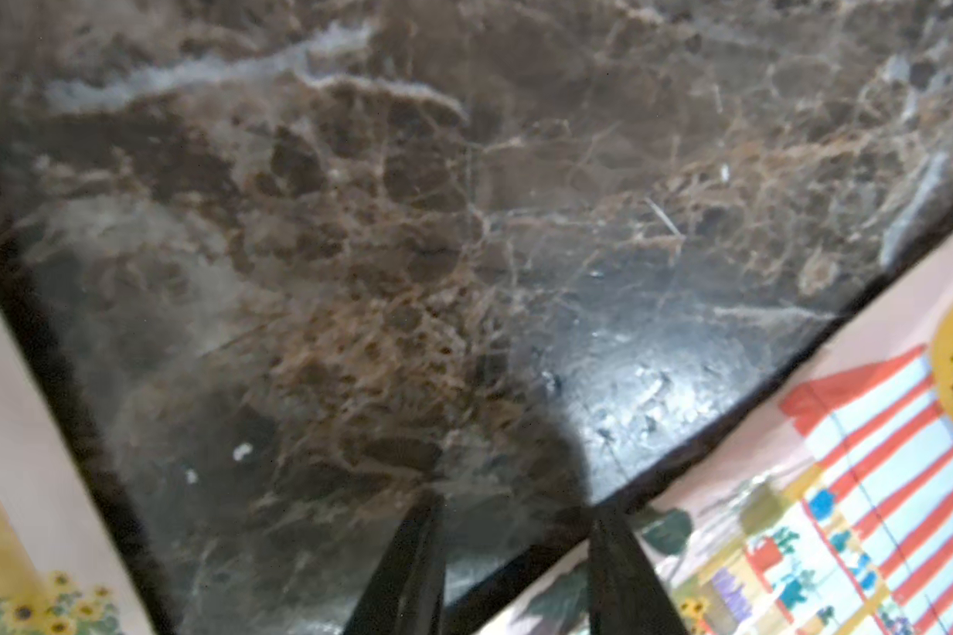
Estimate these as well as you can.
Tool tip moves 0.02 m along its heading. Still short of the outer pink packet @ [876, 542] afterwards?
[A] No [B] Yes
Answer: [A]
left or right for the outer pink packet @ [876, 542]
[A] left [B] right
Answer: [B]
